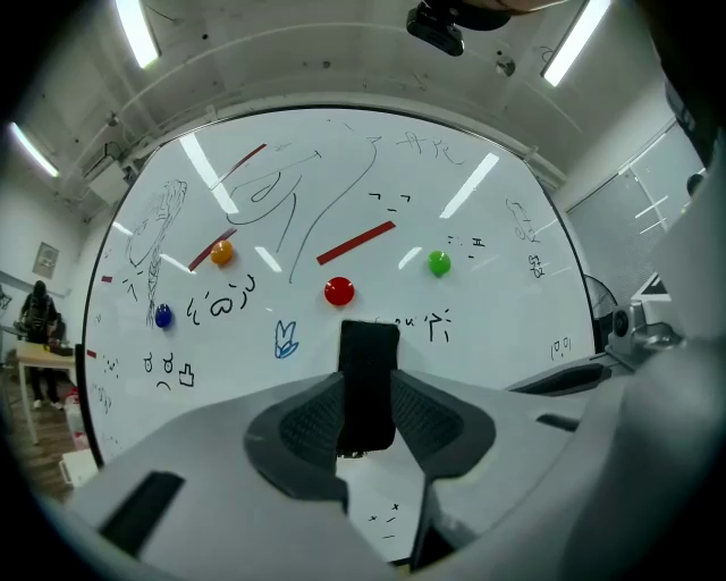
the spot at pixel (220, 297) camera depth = 6 in
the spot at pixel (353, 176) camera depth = 9 in
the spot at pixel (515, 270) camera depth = 9 in
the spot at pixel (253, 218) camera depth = 7 in
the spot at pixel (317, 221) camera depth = 8 in
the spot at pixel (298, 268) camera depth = 7 in
